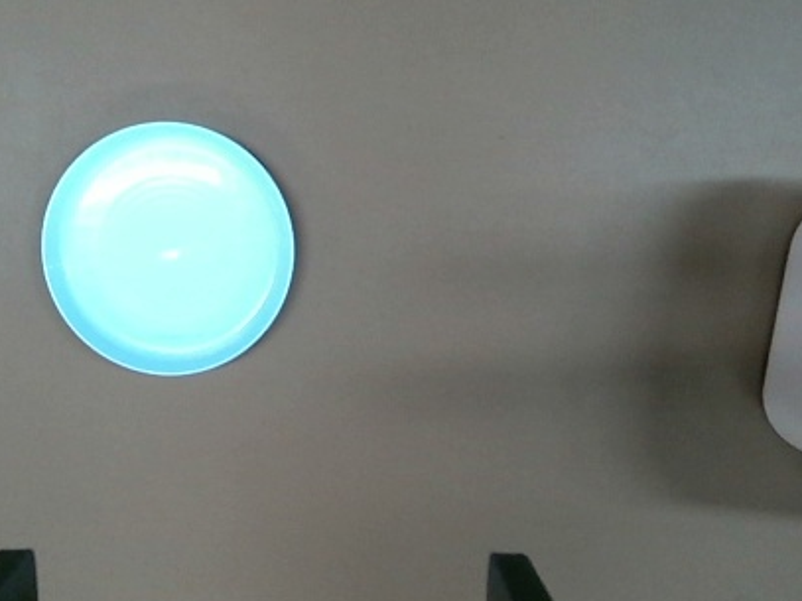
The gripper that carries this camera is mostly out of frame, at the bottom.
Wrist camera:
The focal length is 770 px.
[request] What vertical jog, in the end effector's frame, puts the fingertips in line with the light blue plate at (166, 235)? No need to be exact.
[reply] 8 cm up.
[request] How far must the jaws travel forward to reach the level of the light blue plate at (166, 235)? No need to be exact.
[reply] Roughly 42 cm.
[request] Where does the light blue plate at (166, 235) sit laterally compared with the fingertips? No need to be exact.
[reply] 10 cm to the left.
